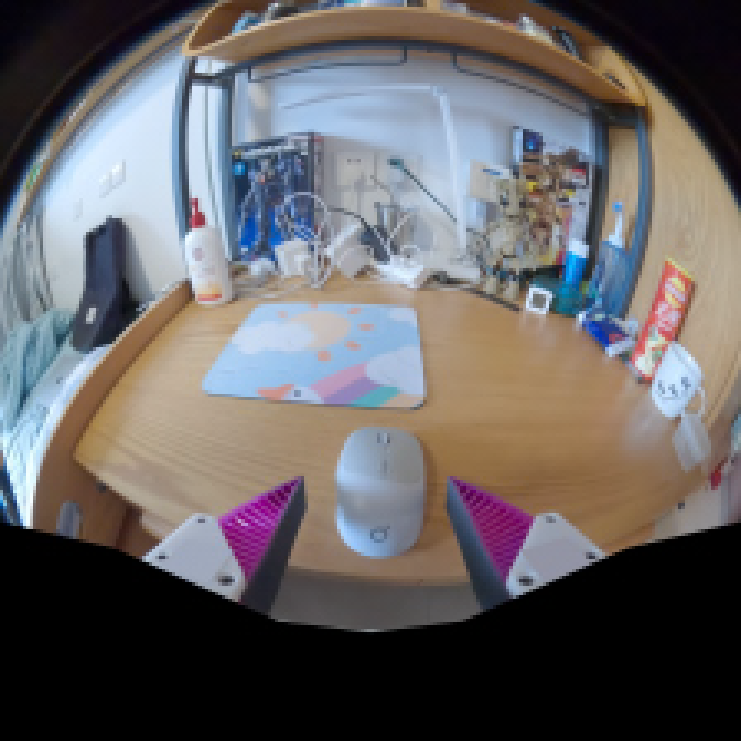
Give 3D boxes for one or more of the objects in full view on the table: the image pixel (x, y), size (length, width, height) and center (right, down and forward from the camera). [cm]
1. white computer mouse: [382, 484], [10.0, 5.9, 3.8], [0.8, 8.7, 19.9] cm

